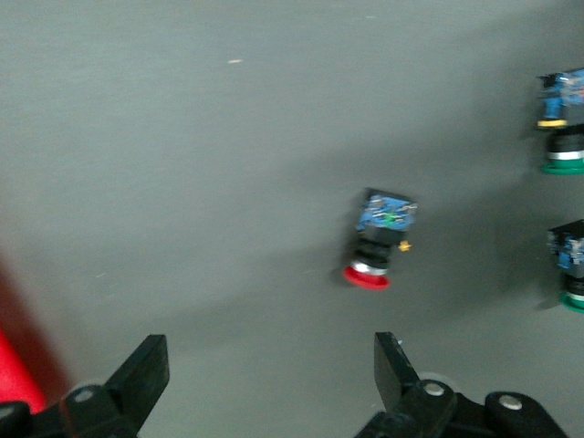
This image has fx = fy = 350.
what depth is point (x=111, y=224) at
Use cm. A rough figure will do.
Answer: 29
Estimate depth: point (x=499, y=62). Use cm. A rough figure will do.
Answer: 27
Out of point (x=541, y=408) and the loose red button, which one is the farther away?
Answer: loose red button
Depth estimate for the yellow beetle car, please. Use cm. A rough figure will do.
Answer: Not in frame
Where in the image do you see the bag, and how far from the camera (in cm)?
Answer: Not in frame
